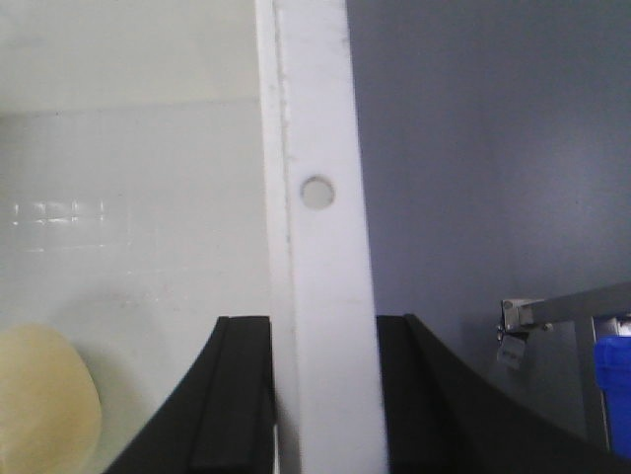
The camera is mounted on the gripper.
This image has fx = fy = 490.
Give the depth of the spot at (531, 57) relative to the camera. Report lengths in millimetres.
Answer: 1256
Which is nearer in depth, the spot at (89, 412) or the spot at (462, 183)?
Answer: spot at (89, 412)
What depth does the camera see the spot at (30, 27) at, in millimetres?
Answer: 241
